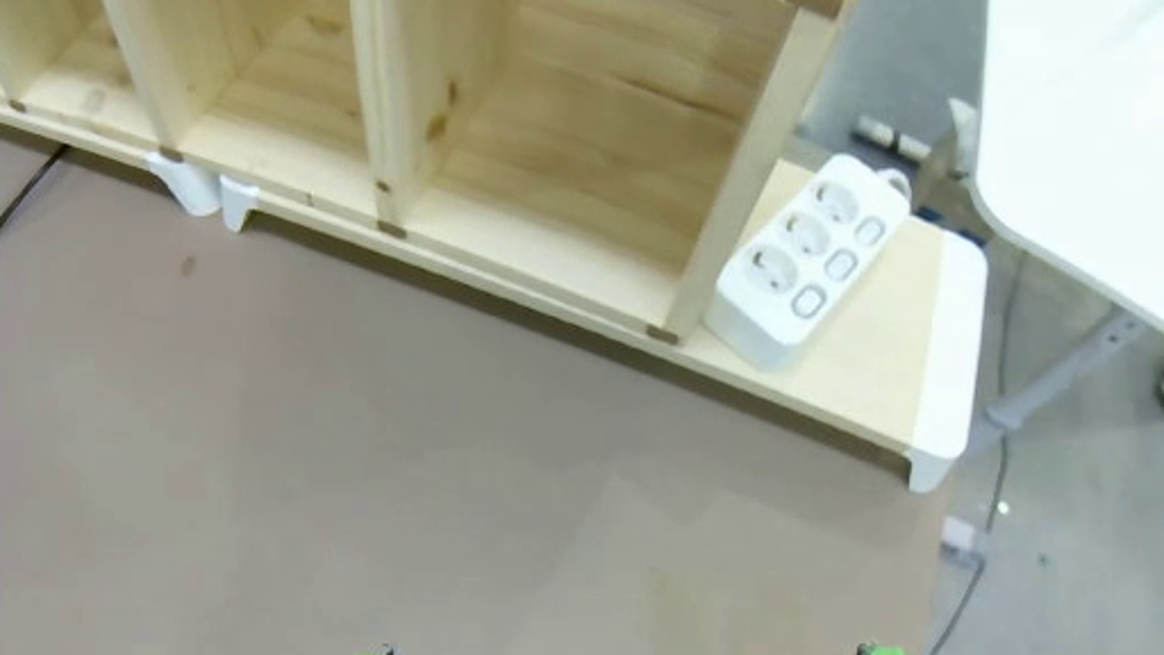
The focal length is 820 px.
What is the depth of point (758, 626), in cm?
52.3
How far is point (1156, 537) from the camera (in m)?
1.670
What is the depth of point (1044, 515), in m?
1.637
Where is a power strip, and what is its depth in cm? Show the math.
Pixel: (808, 255)
Edges: (769, 222), (850, 289)
Size in pixels = sqrt((850 - 769)^2 + (289 - 222)^2) = 105 px
Actual size ≈ 7.2 cm
Depth = focal length * actual size / size in pixels = 820 * 7.2 / 105 = 56.2 cm
